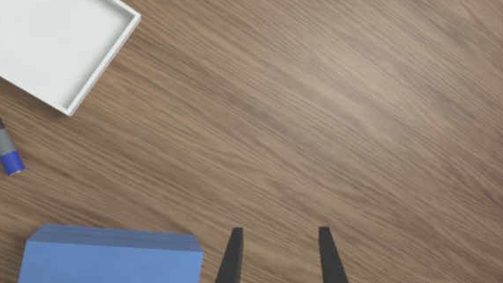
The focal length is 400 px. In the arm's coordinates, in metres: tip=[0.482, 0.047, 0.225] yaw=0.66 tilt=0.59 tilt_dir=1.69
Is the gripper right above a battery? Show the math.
Battery: at (1, 141)
Where the gripper would land: (214, 185)
Error right in the image ≈ -0.137 m
Error up in the image ≈ 0.037 m
Image right, in the arm's axes = (cos(yaw), sin(yaw)) = (cos(0.66), sin(0.66)) = (0.790, 0.613)
Image up, in the arm's axes = (-sin(yaw), cos(yaw)) = (-0.613, 0.790)
Move = error right * image right + error up * image up = -0.137 * (0.790, 0.613) + 0.037 * (-0.613, 0.790) = (-0.131, -0.055) m
New position = tip + move = (0.482, 0.047) + (-0.131, -0.055) = (0.351, -0.008) m
Length of the move = sqrt((-0.131)^2 + (-0.055)^2) = 0.142 m
Lined up (within 0.02 m)? 0.142 >= 0.02, so no
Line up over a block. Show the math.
Block: at (108, 271)
Where the gripper would land: (214, 185)
Error right in the image ≈ -0.072 m
Error up in the image ≈ -0.042 m
Image right, in the arm's axes = (cos(yaw), sin(yaw)) = (cos(0.66), sin(0.66)) = (0.790, 0.613)
Image up, in the arm's axes = (-sin(yaw), cos(yaw)) = (-0.613, 0.790)
Move = error right * image right + error up * image up = -0.072 * (0.790, 0.613) + (-0.042) * (-0.613, 0.790) = (-0.031, -0.077) m
New position = tip + move = (0.482, 0.047) + (-0.031, -0.077) = (0.451, -0.030) m
Length of the move = sqrt((-0.031)^2 + (-0.077)^2) = 0.083 m
Lined up before the move (within 0.02 m)? 0.083 >= 0.02, so no
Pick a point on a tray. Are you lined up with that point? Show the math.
Tray: at (37, 23)
Where the gripper would land: (214, 185)
Error right in the image ≈ -0.120 m
Error up in the image ≈ 0.116 m
Image right, in the arm's axes = (cos(yaw), sin(yaw)) = (cos(0.66), sin(0.66)) = (0.790, 0.613)
Image up, in the arm's axes = (-sin(yaw), cos(yaw)) = (-0.613, 0.790)
Move = error right * image right + error up * image up = -0.120 * (0.790, 0.613) + 0.116 * (-0.613, 0.790) = (-0.166, 0.018) m
New position = tip + move = (0.482, 0.047) + (-0.166, 0.018) = (0.316, 0.065) m
Length of the move = sqrt((-0.166)^2 + 0.018^2) = 0.167 m
Lined up (within 0.02 m)? 0.167 >= 0.02, so no
